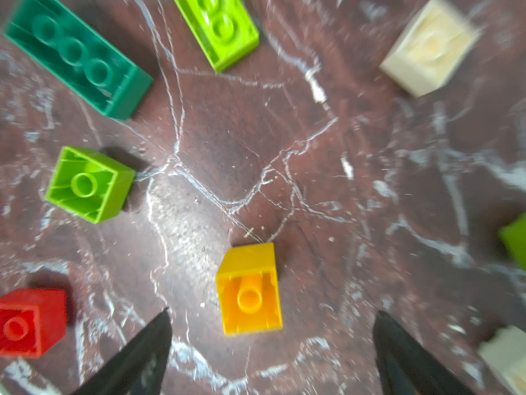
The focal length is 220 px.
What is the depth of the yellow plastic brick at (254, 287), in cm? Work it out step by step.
Actual size ~ 3.2 cm
Edge pixels: (218, 292), (277, 285)
Apparent size = sqrt((277 - 218)**2 + (292 - 285)**2) = 59 px
Depth = focal length * actual size / apparent size = 220 * 3.2 / 59 = 11.9 cm
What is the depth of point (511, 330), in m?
0.164
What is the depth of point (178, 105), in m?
0.146
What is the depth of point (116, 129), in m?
0.147
